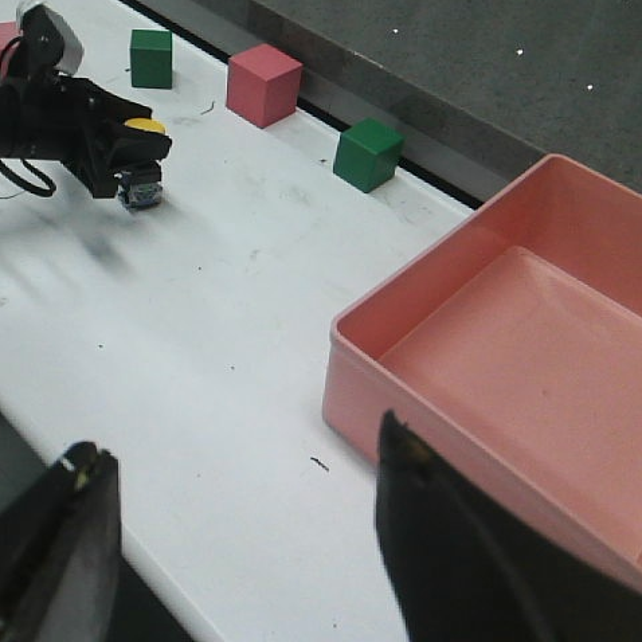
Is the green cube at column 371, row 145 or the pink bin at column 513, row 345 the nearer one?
the pink bin
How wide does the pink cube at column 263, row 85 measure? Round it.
3 inches
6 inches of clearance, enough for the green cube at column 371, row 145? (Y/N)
Y
